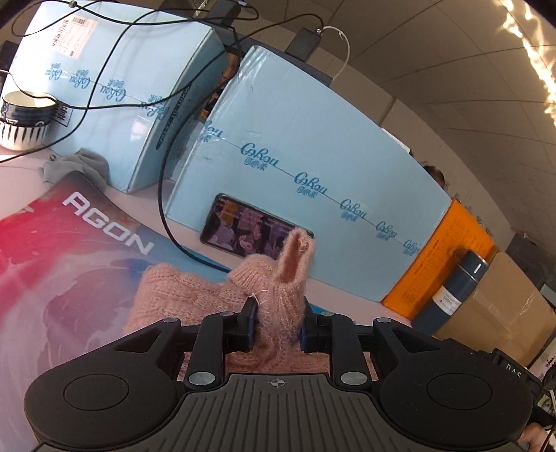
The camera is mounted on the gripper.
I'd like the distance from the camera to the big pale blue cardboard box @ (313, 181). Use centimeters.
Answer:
36.9 cm
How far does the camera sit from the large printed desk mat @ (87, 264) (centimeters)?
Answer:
18.8 cm
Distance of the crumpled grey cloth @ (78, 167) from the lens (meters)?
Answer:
0.255 m
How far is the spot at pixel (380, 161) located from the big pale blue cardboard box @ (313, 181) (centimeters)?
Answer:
11.9 cm
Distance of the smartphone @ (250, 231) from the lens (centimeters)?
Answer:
36.9 cm
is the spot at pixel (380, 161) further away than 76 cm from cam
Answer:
Nope
